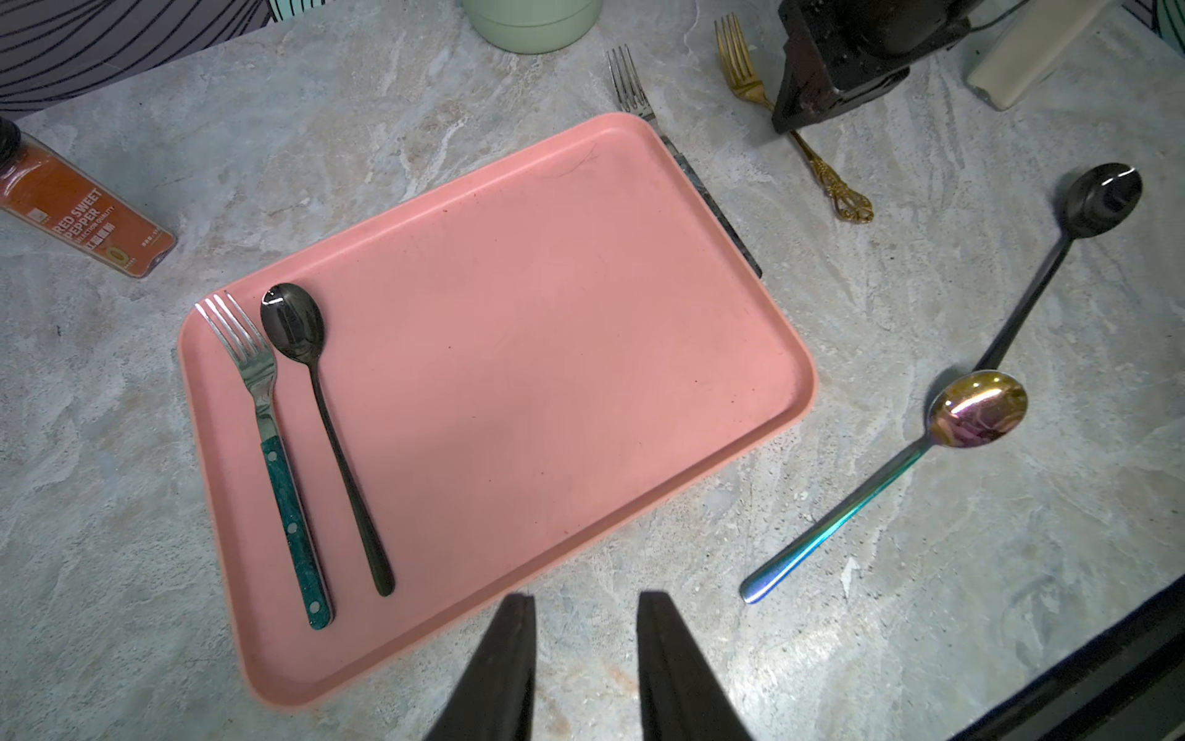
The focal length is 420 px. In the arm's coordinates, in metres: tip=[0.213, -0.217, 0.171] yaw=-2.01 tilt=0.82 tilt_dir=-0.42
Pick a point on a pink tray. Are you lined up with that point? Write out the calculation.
Pink tray: pixel (565, 353)
Where the gripper would land if it went straight down: (596, 562)
Error right in the picture ~ -0.020 m
Error up in the picture ~ 0.127 m
Picture right, in the arm's axes = (cos(yaw), sin(yaw)) = (cos(-2.01), sin(-2.01)) = (-0.425, -0.905)
Picture up, in the arm's axes = (-sin(yaw), cos(yaw)) = (0.905, -0.425)
Move = error right * picture right + error up * picture up = -0.020 * (-0.425, -0.905) + 0.127 * (0.905, -0.425) = (0.123, -0.036) m
Goal = tip + move = (0.213, -0.217) + (0.123, -0.036) = (0.336, -0.253) m
Distance to move = sqrt(0.123**2 + (-0.036)**2) = 0.128 m
Lined up (within 0.02 m)? 0.128 >= 0.02, so no
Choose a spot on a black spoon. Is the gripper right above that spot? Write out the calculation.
Black spoon: pixel (294, 325)
Where the gripper would land if it went straight down: (596, 562)
Error right in the picture ~ -0.206 m
Error up in the picture ~ 0.144 m
Picture right, in the arm's axes = (cos(yaw), sin(yaw)) = (cos(-2.01), sin(-2.01)) = (-0.425, -0.905)
Picture up, in the arm's axes = (-sin(yaw), cos(yaw)) = (0.905, -0.425)
Move = error right * picture right + error up * picture up = -0.206 * (-0.425, -0.905) + 0.144 * (0.905, -0.425) = (0.218, 0.125) m
Goal = tip + move = (0.213, -0.217) + (0.218, 0.125) = (0.431, -0.092) m
Distance to move = sqrt(0.218**2 + 0.125**2) = 0.251 m
Lined up (within 0.02 m)? 0.251 >= 0.02, so no
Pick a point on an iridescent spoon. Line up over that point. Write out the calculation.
Iridescent spoon: pixel (981, 405)
Where the gripper would land if it went straight down: (596, 562)
Error right in the picture ~ 0.240 m
Error up in the picture ~ 0.083 m
Picture right, in the arm's axes = (cos(yaw), sin(yaw)) = (cos(-2.01), sin(-2.01)) = (-0.425, -0.905)
Picture up, in the arm's axes = (-sin(yaw), cos(yaw)) = (0.905, -0.425)
Move = error right * picture right + error up * picture up = 0.240 * (-0.425, -0.905) + 0.083 * (0.905, -0.425) = (-0.027, -0.252) m
Goal = tip + move = (0.213, -0.217) + (-0.027, -0.252) = (0.186, -0.469) m
Distance to move = sqrt((-0.027)**2 + (-0.252)**2) = 0.253 m
Already lined up (within 0.02 m)? 0.253 >= 0.02, so no
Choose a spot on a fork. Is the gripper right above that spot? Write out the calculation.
Fork: pixel (249, 348)
Where the gripper would land if it went straight down: (596, 562)
Error right in the picture ~ -0.245 m
Error up in the picture ~ 0.133 m
Picture right, in the arm's axes = (cos(yaw), sin(yaw)) = (cos(-2.01), sin(-2.01)) = (-0.425, -0.905)
Picture up, in the arm's axes = (-sin(yaw), cos(yaw)) = (0.905, -0.425)
Move = error right * picture right + error up * picture up = -0.245 * (-0.425, -0.905) + 0.133 * (0.905, -0.425) = (0.224, 0.165) m
Goal = tip + move = (0.213, -0.217) + (0.224, 0.165) = (0.437, -0.052) m
Distance to move = sqrt(0.224**2 + 0.165**2) = 0.278 m
Lined up (within 0.02 m)? 0.278 >= 0.02, so no
